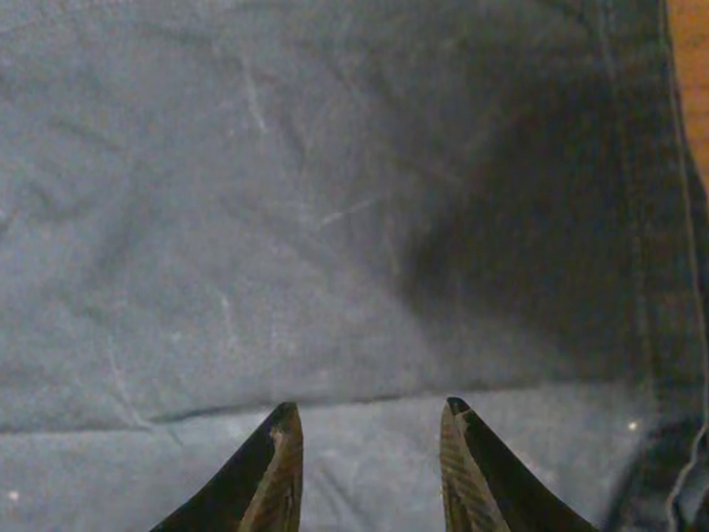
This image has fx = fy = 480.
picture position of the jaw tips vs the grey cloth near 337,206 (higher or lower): lower
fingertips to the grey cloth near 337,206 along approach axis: 7.1 centimeters
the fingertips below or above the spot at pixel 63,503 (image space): above
